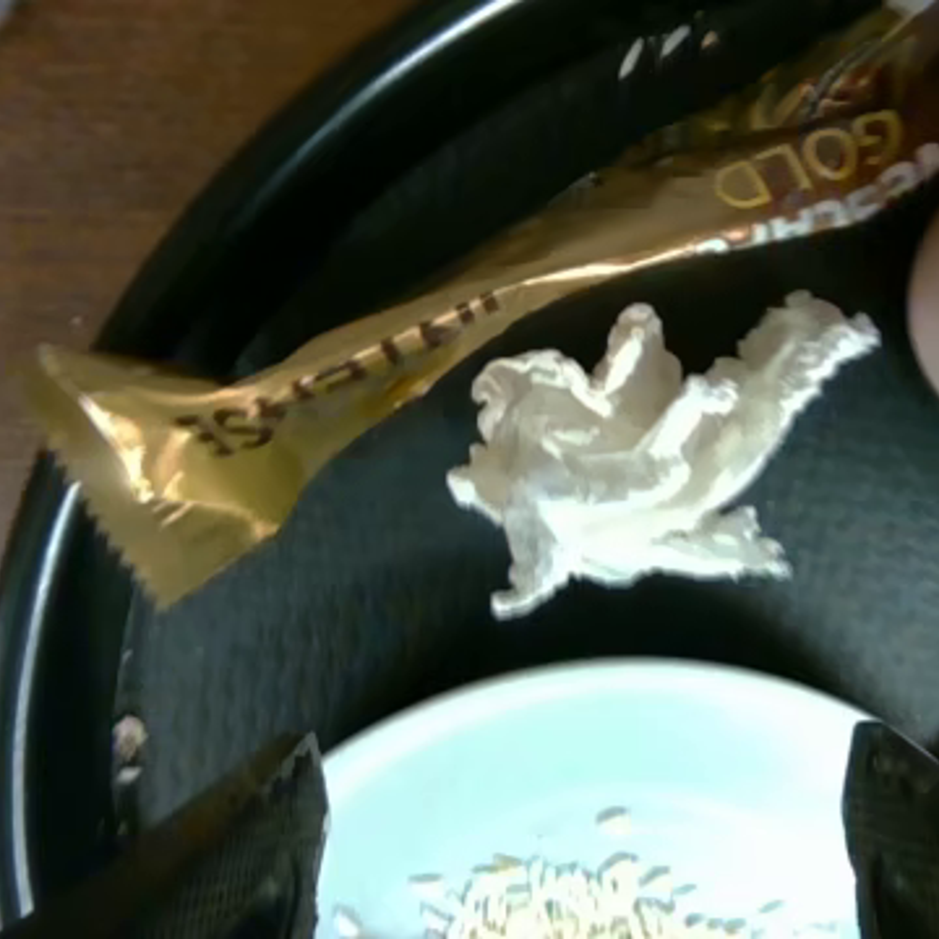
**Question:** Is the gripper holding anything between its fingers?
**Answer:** No, the gripper's fingers are apart and don't appear to be holding anything.

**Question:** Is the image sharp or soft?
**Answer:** The image is somewhat soft and grainy, with fine details smeared.

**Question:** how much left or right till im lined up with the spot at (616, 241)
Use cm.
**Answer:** right 0.4

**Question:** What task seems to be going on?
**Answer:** Possibly clearing up trash from a tray

